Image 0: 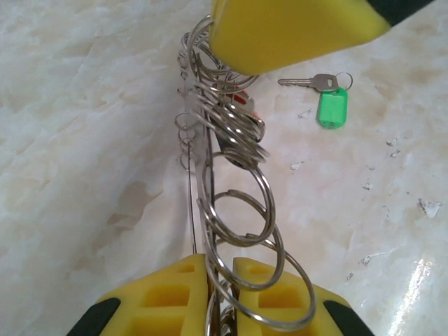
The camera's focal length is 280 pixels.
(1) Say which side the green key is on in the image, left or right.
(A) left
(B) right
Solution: (B)
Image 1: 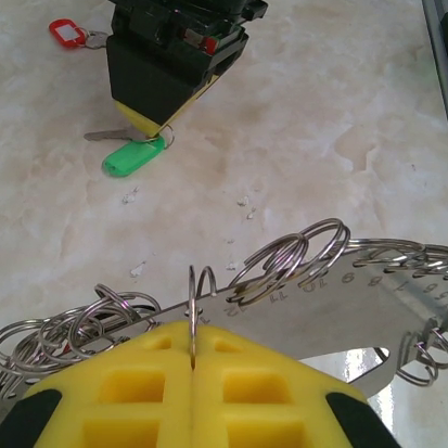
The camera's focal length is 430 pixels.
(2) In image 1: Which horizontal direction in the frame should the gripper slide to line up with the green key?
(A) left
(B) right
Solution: (A)
